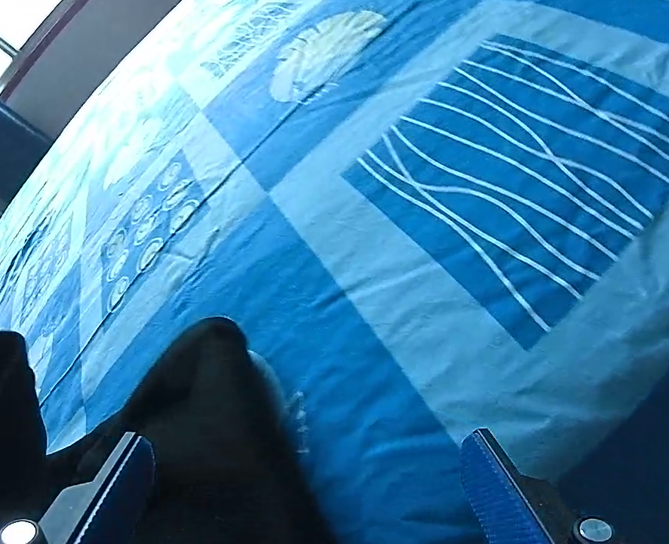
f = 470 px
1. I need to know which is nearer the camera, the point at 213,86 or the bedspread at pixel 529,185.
Pretty sure it's the bedspread at pixel 529,185.
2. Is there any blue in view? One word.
Yes
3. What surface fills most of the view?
It is a bed covered with a patterned fabric.
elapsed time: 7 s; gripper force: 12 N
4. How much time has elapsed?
The elapsed time is 7 s.
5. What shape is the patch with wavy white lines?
The patch with wavy white lines is rectangular.
